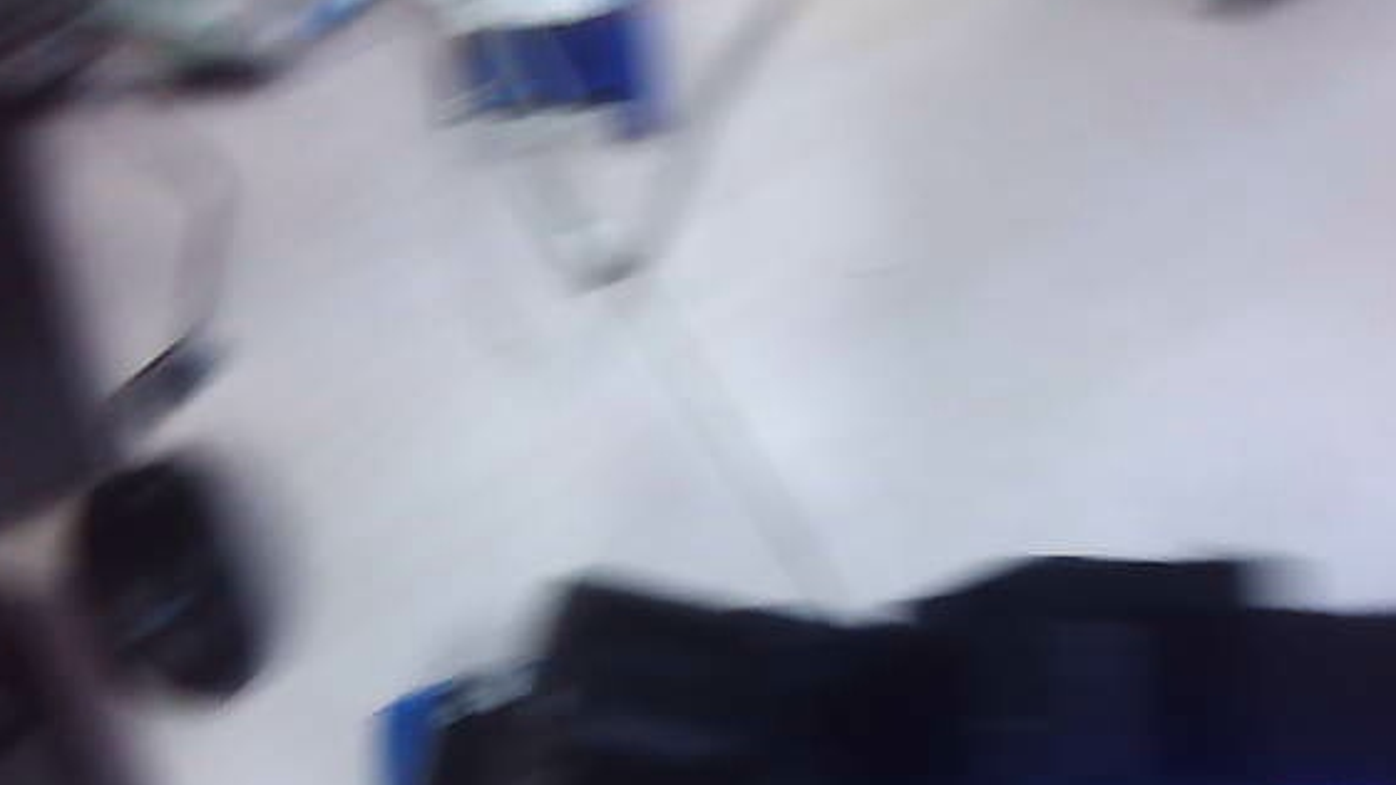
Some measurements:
1. Please, the length of the black mouse seen at (175, 575)?
~0.101 metres.
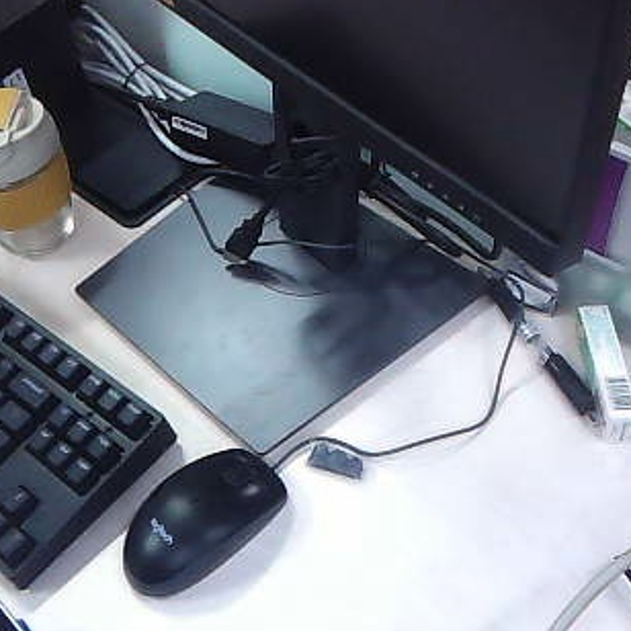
2. Please, the length of the mouse seen at (205, 521)?
~0.109 metres.
